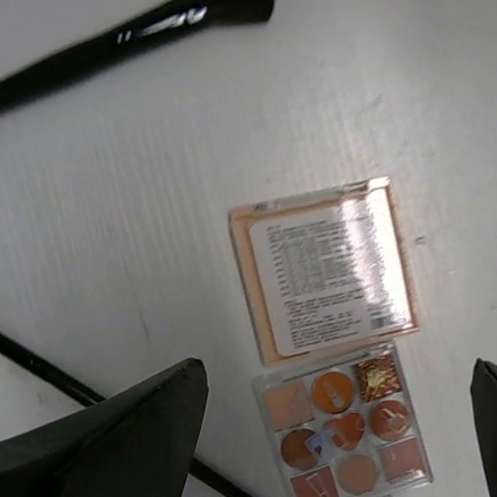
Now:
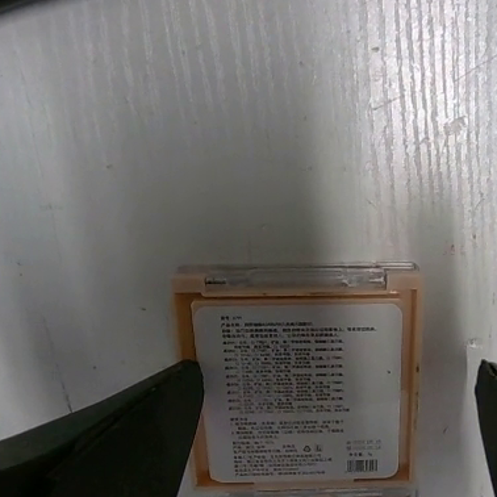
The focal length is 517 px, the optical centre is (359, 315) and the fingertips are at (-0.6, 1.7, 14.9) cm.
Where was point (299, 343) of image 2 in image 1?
[321, 237]
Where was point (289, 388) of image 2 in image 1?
[320, 271]
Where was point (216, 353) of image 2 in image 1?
[267, 255]
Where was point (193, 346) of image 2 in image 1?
[252, 252]
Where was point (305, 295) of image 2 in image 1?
[319, 202]
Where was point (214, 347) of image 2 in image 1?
[266, 251]
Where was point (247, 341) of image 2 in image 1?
[287, 241]
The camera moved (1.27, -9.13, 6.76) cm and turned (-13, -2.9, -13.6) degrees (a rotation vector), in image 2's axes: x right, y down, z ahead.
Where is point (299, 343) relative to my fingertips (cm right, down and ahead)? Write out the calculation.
Match in image 1: (321, 237)
Lens distortion: small
Without the rotation = (321, 237) rotated by (13, 2.9, 13.6) degrees = (381, 108)
Shift in y = 108 - 343 = -235 px
Pixels from centre = 108 - 315 = -207 px
Depth = (focal length · move down - pixels from centre · move ahead) / shift = (517 · (-9.13) - (-207) · 6.76) / (-235) = (-4720.21 - (-1399.32)) / (-235) = -3320.89 / (-235) = 14.1 cm
Right of the camera = (x - centre x) · depth / focal length = (299 - 359) · 14.1 / 517 = -1.6 cm
Down from the camera = (y - centre y) · depth / focal length = (343 - 315) · 14.1 / 517 = 0.8 cm
From the fingertips = (right, down, depth) - fingertips = (-1.6, 0.8, 14.1) - (-0.6, 1.7, 14.9) = (-1.0, -0.9, -0.8) cm
If I closed now, would that point be between the fingertips? maybe
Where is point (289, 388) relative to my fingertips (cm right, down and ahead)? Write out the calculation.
Match in image 1: (320, 271)
Lens distortion: small
Without the rotation = (320, 271) rotated by (13, 2.9, 13.6) degrees = (371, 144)
Shift in y = 144 - 388 = -244 px
Pixels from centre = 144 - 315 = -171 px
Depth = (focal length · move down - pixels from centre · move ahead) / shift = (517 · (-9.13) - (-171) · 6.76) / (-244) = (-4720.21 - (-1155.96)) / (-244) = -3564.25 / (-244) = 14.6 cm
Right of the camera = (x - centre x) · depth / focal length = (289 - 359) · 14.6 / 517 = -2.0 cm
Down from the camera = (y - centre y) · depth / focal length = (388 - 315) · 14.6 / 517 = 2.1 cm
From the fingertips = (right, down, depth) - fingertips = (-2.0, 2.1, 14.6) - (-0.6, 1.7, 14.9) = (-1.4, 0.4, -0.3) cm
If I closed now, would that point be between the fingertips? yes
